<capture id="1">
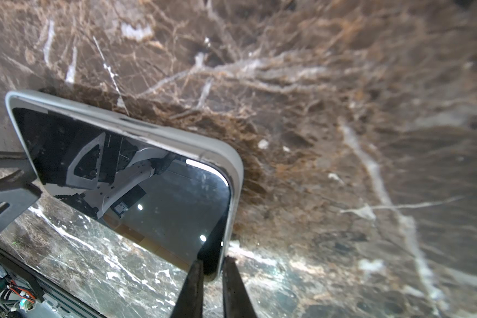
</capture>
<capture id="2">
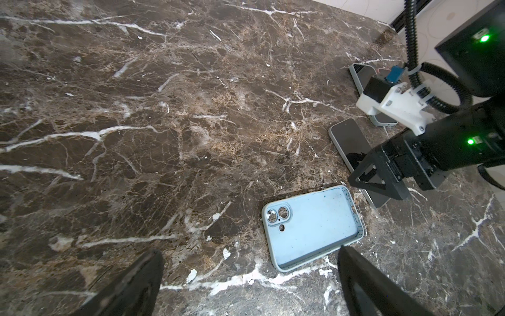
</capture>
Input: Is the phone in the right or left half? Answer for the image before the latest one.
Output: left
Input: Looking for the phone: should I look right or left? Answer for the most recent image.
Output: right
